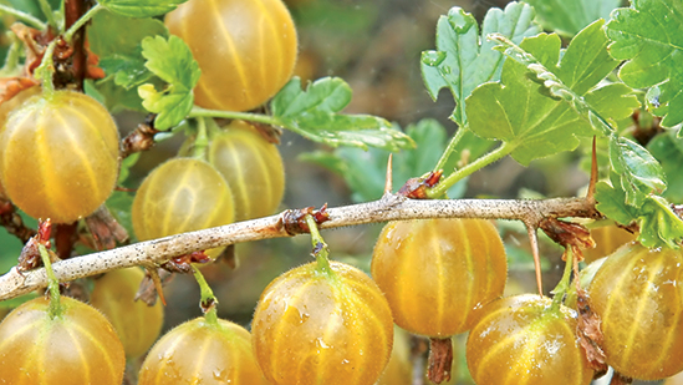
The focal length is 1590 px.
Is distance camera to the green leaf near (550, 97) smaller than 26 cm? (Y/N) Y
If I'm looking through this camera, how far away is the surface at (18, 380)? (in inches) The depth is 7.9 in.
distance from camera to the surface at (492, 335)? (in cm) I'd estimate 19.9 cm.
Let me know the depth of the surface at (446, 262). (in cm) 20.2 cm or so.
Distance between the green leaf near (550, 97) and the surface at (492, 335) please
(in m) I get 0.030 m.
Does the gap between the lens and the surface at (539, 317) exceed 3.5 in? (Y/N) Y
